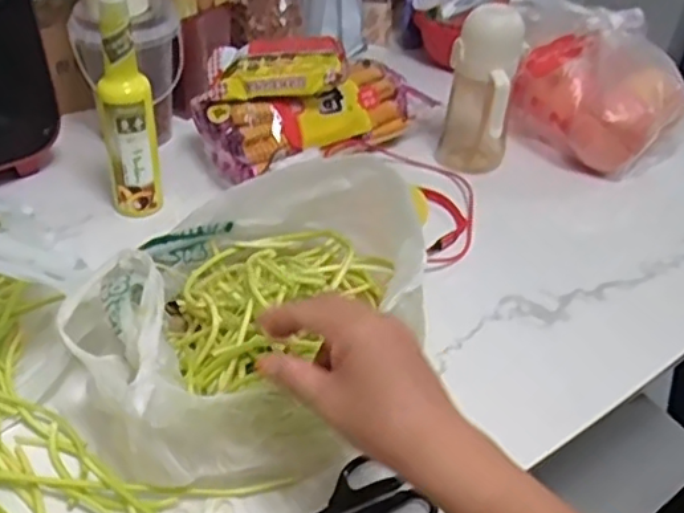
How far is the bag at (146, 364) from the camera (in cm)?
55.7
